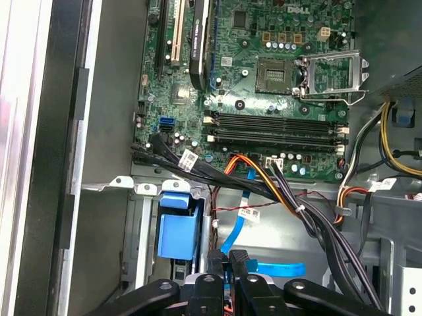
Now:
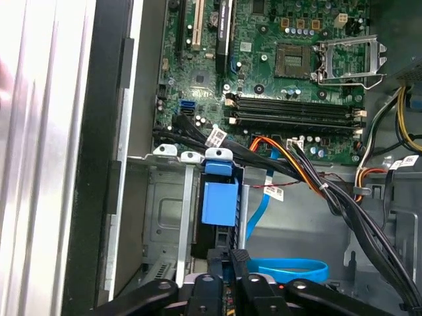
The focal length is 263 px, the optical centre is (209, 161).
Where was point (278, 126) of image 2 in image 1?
[258, 143]
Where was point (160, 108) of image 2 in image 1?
[139, 125]
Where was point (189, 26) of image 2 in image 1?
[168, 42]
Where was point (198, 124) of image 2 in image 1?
[176, 141]
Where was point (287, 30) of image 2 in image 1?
[268, 44]
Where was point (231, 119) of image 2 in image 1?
[209, 137]
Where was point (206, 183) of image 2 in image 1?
[162, 215]
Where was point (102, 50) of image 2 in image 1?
[54, 82]
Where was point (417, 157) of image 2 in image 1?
[395, 180]
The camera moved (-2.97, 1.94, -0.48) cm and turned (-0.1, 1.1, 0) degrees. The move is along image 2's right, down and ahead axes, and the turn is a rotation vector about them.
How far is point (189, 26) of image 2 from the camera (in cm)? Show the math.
Same point in image 1: (168, 42)
Lens distortion: small
Without the rotation = (168, 42) rotated by (0.1, -1.1, 0) degrees = (163, 41)
Shift in x = 163 − 189 = -26 px
Pixels from centre = 163 − 209 = -46 px
Depth = (focal length × move right − pixels from centre × move ahead) ÷ shift = (263 × (-2.97) − (-46) × (-0.48)) ÷ (-26) = (-781.11 − 22.08) ÷ (-26) = -803.19 ÷ (-26) = 30.9 cm
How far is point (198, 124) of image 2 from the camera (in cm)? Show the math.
Same point in image 1: (176, 141)
Lens distortion: small
Without the rotation = (176, 141) rotated by (0.1, -1.1, 0) degrees = (171, 140)
Shift in x = 171 − 198 = -27 px
Pixels from centre = 171 − 209 = -38 px
Depth = (focal length × move right − pixels from centre × move ahead) ÷ shift = (263 × (-2.97) − (-38) × (-0.48)) ÷ (-27) = (-781.11 − 18.24) ÷ (-27) = -799.35 ÷ (-27) = 29.6 cm
